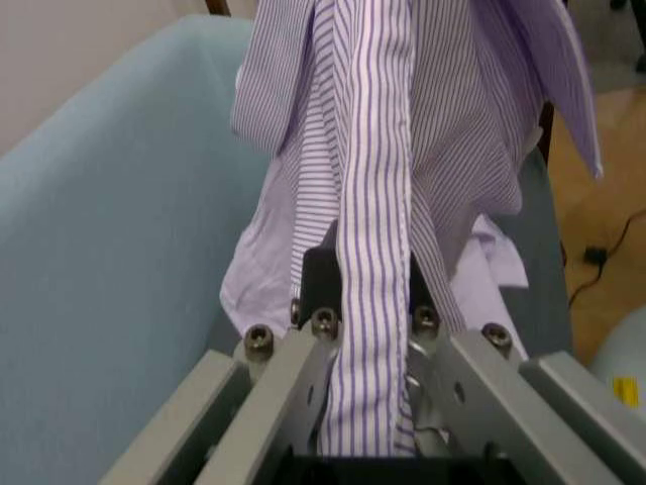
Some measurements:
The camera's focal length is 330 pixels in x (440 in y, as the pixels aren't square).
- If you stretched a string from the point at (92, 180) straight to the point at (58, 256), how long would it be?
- Around 9.9 centimetres, point to point.
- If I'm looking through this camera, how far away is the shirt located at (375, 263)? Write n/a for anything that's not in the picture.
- The camera is 10.2 centimetres from the shirt located at (375, 263).
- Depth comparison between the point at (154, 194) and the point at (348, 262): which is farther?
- The point at (154, 194) is further.
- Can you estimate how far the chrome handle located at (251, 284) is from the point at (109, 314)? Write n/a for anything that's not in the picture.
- n/a
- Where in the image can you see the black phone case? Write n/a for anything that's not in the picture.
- n/a
